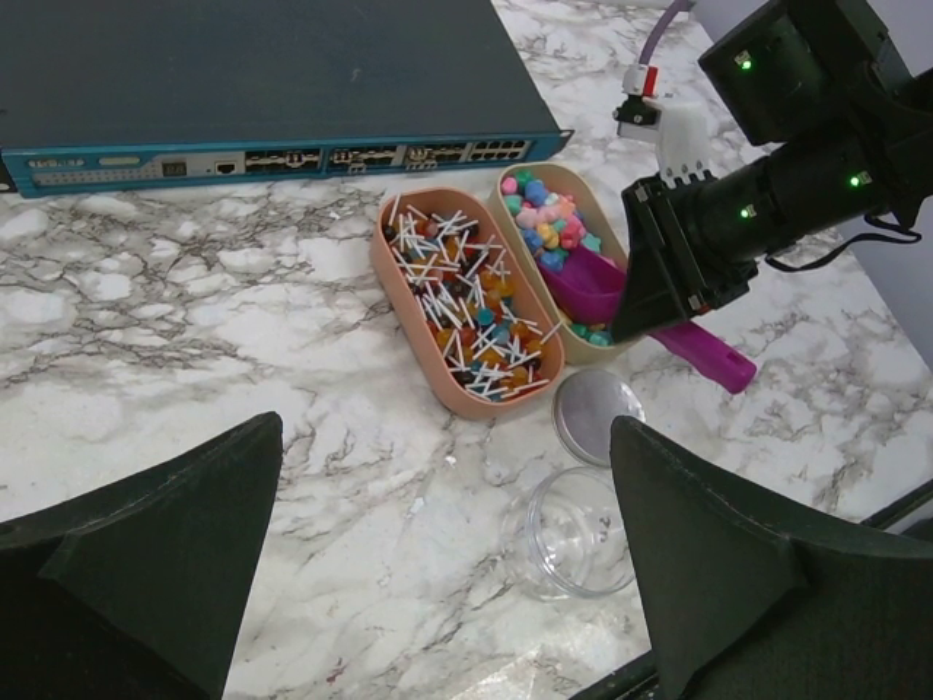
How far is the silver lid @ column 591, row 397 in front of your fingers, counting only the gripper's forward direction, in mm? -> That'd be 198 mm.
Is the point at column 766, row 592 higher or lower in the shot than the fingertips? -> In the shot, the point at column 766, row 592 appears lower than the fingertips.
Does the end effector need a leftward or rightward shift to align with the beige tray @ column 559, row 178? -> Right, as far as I can tell.
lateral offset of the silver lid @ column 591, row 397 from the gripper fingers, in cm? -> Should be 10.6 cm right.
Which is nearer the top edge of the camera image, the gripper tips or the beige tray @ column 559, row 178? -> The beige tray @ column 559, row 178 is nearer the top of the camera image than the gripper tips.
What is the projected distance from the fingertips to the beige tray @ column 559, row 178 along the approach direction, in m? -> About 0.395 m along the axis.
